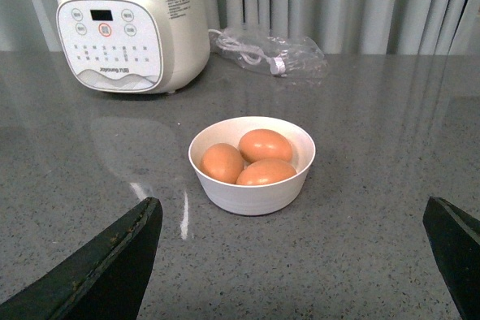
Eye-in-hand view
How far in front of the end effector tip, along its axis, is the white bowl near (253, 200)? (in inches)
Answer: 5.2in
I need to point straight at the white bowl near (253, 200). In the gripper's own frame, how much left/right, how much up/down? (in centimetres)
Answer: 1.4cm left / 11.5cm down
